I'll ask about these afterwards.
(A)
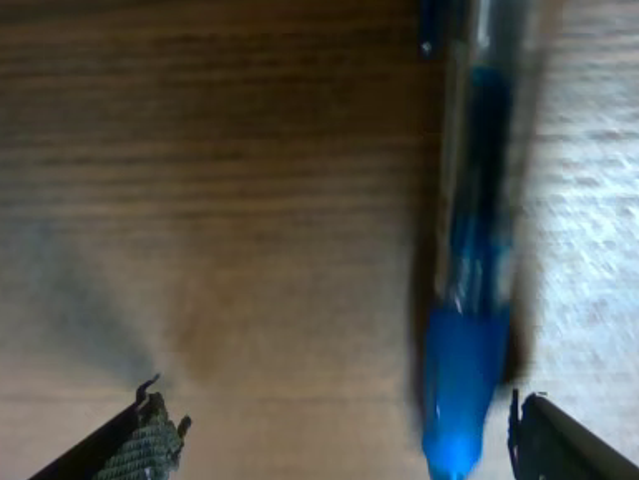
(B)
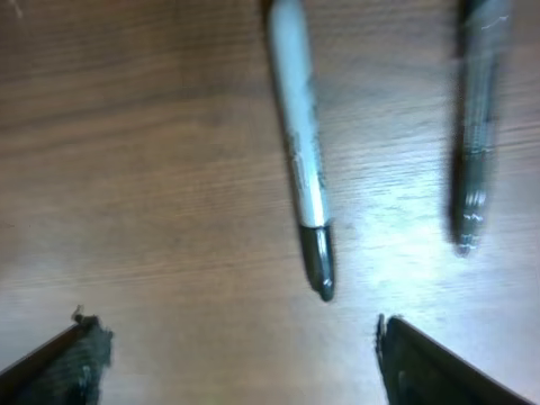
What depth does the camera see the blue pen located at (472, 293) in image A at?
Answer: 0.080 m.
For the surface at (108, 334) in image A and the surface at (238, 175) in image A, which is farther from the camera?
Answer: The surface at (108, 334) in image A is further away.
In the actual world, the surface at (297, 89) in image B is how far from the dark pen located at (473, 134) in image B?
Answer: Around 0.071 m.
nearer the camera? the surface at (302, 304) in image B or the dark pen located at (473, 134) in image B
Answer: The dark pen located at (473, 134) in image B is closest.
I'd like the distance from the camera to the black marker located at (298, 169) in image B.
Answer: Around 0.147 m.
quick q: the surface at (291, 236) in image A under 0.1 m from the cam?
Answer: Yes.
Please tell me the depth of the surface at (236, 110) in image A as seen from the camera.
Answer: Somewhere near 0.069 m.
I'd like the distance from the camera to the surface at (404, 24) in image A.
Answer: Its depth is about 0.060 m.
